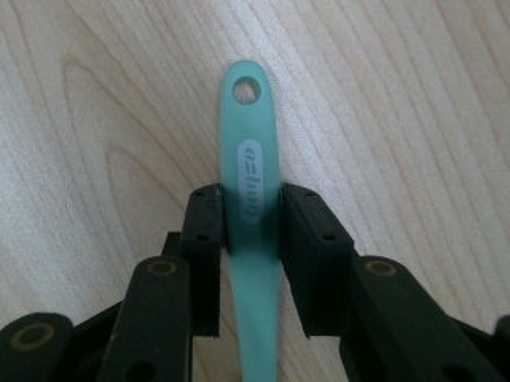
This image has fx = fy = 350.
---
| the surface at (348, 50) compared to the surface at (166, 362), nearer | The surface at (166, 362). |
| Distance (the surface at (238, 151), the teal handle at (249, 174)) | 10 mm. |
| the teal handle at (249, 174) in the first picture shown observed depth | 88 mm. |
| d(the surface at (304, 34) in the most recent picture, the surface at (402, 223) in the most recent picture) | 67 mm. |
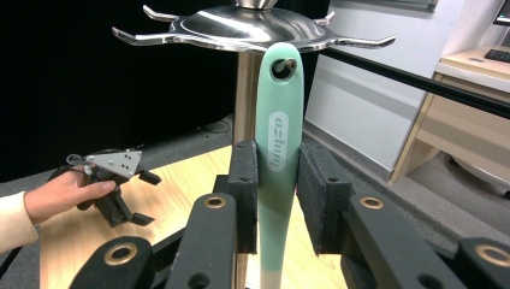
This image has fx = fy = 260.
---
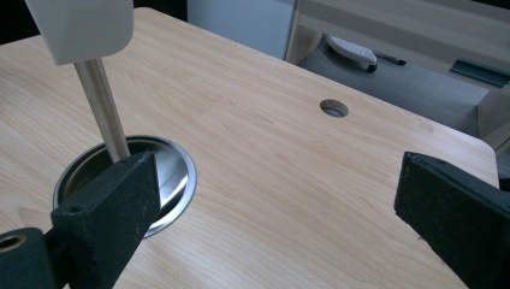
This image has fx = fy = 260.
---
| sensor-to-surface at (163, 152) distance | 324 mm. |
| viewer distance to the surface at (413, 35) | 1183 mm. |
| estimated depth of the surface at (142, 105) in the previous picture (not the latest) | 1536 mm. |
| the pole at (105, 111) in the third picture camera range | 215 mm. |
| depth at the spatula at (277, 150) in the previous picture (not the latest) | 98 mm. |
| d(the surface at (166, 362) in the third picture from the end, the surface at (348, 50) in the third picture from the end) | 97 mm. |
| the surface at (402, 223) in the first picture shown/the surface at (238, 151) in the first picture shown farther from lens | The surface at (402, 223) in the first picture shown. |
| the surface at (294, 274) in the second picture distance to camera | 430 mm. |
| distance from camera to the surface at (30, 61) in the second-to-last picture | 1109 mm. |
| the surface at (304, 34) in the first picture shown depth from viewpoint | 104 mm. |
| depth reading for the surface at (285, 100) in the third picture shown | 440 mm. |
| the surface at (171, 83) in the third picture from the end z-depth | 103 mm. |
